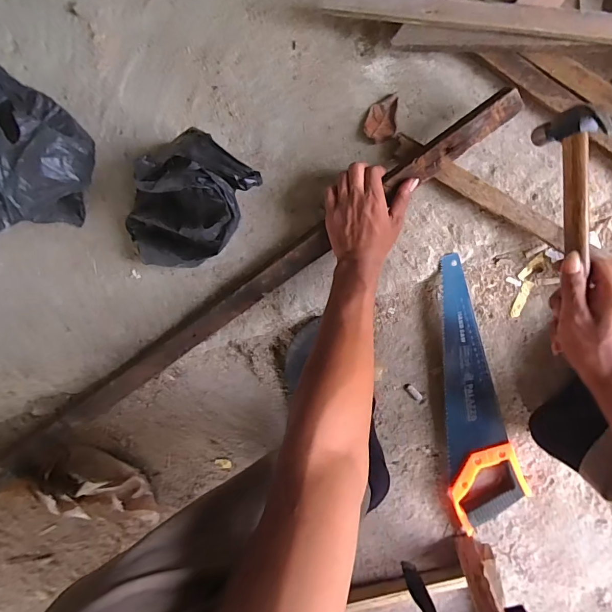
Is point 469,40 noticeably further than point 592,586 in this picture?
No

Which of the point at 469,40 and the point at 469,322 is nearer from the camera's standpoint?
the point at 469,40

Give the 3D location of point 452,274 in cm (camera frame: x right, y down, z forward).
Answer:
(21.2, -4.7, 54.3)

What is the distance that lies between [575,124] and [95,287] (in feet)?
2.127

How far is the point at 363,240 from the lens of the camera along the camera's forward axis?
1.530 ft

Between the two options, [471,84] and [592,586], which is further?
[592,586]

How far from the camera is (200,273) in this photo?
0.583 m

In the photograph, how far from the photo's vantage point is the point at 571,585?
64.4 centimetres

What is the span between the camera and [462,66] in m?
0.486

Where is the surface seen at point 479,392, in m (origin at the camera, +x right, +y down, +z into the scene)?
(0.266, 0.129, 0.582)

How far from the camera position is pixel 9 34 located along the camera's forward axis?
1.880 feet

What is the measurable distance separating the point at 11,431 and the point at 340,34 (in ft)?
2.651

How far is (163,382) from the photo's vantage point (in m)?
0.665

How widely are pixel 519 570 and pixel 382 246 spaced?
0.603 meters

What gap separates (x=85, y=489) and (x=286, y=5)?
78.5cm

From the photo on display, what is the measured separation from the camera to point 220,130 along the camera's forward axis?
0.549 meters

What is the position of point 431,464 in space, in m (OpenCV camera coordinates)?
(0.206, 0.253, 0.636)

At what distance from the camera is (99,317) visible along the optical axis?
2.051ft

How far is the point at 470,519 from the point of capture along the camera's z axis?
62.0 cm

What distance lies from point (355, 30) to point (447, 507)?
0.732 metres

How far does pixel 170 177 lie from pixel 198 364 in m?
0.347

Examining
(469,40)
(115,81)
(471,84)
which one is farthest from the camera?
(115,81)

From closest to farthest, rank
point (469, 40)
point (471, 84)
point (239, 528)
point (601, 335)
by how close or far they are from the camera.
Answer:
point (239, 528) → point (601, 335) → point (469, 40) → point (471, 84)
